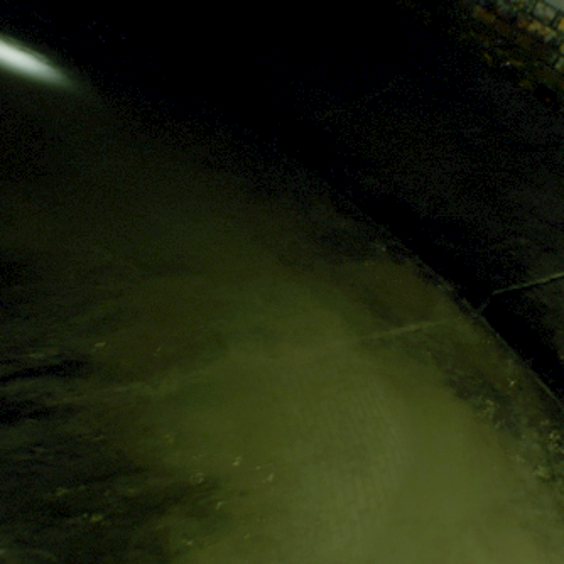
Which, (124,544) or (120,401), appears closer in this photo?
(124,544)

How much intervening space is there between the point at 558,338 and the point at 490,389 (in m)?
0.45

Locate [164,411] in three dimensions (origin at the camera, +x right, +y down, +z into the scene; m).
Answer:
(-0.23, 0.26, 1.14)

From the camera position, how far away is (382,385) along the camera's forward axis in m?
1.49

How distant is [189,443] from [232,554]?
23cm

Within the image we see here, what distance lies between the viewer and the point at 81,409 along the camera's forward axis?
3.53ft

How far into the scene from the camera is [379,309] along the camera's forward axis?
5.93 feet

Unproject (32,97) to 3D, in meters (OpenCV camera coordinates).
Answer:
(-0.82, -0.62, 1.94)

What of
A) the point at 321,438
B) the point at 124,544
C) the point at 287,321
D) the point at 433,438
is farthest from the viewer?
the point at 287,321

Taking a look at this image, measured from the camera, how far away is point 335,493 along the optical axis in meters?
1.14

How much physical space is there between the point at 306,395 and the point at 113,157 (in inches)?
41.1

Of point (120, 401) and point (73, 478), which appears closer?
point (73, 478)

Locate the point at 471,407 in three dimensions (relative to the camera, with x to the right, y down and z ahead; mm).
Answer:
(585, 383, 1587)

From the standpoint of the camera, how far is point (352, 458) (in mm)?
1240

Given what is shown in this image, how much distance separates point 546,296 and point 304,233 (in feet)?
3.58

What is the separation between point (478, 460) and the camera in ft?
4.63

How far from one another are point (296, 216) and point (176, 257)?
0.65 meters

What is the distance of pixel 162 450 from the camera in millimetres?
1072

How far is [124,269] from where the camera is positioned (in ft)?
4.71

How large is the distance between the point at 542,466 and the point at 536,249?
4.35ft

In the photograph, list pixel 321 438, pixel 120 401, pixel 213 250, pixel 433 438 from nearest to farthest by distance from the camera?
pixel 120 401, pixel 321 438, pixel 433 438, pixel 213 250

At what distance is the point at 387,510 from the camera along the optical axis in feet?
3.81

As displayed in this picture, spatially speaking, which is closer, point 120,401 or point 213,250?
point 120,401
